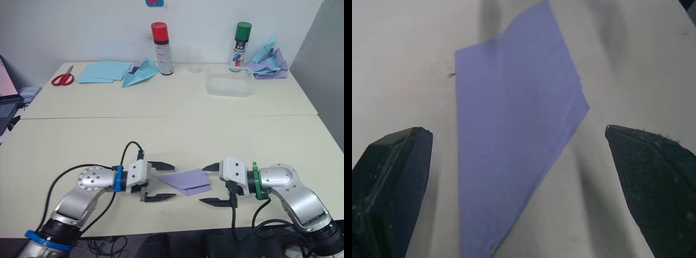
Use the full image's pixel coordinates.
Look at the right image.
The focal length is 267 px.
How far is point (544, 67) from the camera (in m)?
0.16
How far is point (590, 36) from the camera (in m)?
0.18
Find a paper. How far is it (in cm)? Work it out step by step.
Pixel: (515, 140)
Edge pixels: (458, 138), (571, 135)
Apparent size = √((571 - 458)² + (138 - 135)²) = 113 px
Physical size ≈ 5.9 cm
Depth = focal length × physical size / apparent size = 267 × 5.9 / 113 = 13.9 cm
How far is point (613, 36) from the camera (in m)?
0.18
